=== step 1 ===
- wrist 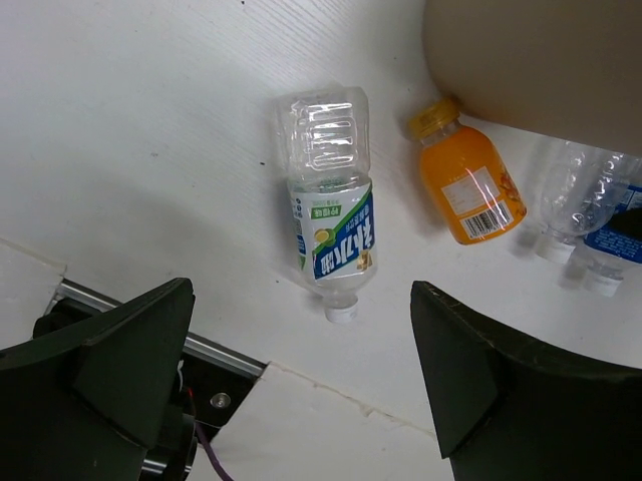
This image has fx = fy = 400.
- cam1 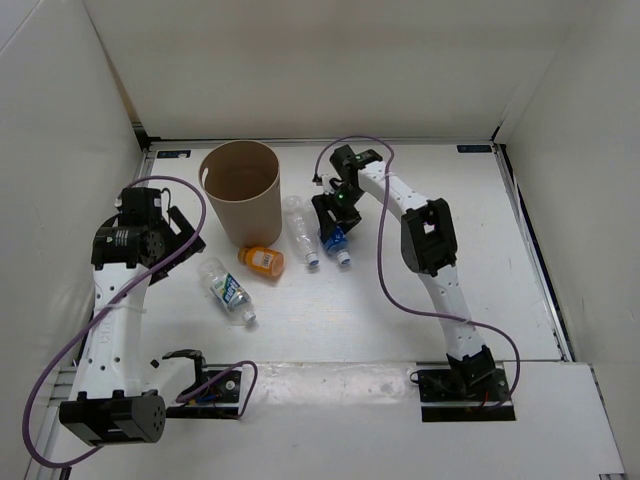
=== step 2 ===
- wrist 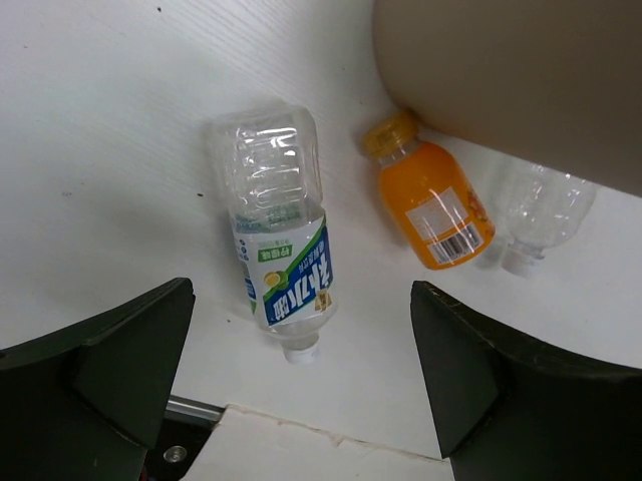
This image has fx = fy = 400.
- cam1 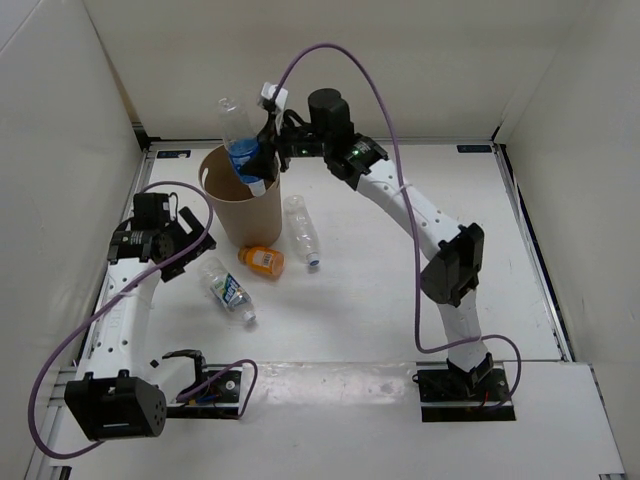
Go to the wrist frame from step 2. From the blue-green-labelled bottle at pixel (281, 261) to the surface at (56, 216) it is 15.7 centimetres.
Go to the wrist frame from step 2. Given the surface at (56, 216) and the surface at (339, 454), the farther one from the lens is the surface at (339, 454).
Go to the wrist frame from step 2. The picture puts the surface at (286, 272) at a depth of 26.1 centimetres.
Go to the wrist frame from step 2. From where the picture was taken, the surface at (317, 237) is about 25.8 centimetres away.
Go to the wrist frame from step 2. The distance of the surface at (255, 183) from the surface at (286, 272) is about 6.2 centimetres.
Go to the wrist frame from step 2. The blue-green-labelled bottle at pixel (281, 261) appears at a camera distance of 25.7 centimetres.
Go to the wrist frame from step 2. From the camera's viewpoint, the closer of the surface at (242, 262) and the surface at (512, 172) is the surface at (242, 262).
